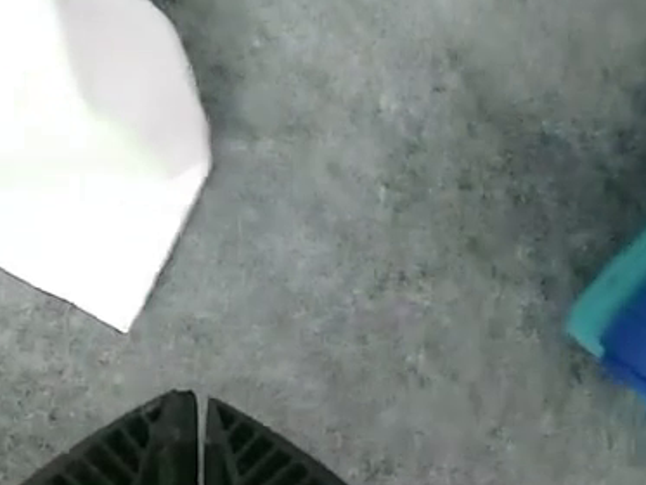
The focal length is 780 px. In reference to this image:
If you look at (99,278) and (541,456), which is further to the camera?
(541,456)

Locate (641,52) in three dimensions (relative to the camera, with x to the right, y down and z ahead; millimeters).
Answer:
(85, -51, 224)

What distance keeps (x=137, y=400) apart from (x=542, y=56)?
0.153 m

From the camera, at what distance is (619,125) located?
0.229 metres

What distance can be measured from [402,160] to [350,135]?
0.016 metres

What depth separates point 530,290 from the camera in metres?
0.240

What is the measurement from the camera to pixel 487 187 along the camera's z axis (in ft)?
0.752

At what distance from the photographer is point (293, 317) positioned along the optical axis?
23.3 centimetres

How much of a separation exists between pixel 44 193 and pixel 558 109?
14.5cm

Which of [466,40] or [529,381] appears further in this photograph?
[529,381]

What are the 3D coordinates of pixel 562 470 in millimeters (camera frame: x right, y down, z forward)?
(78, 74, 259)

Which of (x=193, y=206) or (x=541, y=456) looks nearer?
(x=193, y=206)

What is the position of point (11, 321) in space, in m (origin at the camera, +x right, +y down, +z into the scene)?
(-0.092, 0.023, 0.223)

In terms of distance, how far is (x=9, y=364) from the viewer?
0.744 ft

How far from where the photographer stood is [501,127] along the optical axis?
8.85 inches

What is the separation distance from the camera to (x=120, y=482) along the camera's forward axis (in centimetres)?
10.7

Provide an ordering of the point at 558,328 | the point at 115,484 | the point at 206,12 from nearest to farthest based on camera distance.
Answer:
the point at 115,484 → the point at 206,12 → the point at 558,328

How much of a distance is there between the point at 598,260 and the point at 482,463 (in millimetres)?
74

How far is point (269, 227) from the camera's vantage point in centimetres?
22.5

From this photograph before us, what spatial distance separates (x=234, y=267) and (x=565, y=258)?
0.097 metres

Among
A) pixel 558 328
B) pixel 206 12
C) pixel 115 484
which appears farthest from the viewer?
pixel 558 328

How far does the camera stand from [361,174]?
0.224 metres

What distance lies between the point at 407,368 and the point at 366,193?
5.7 centimetres
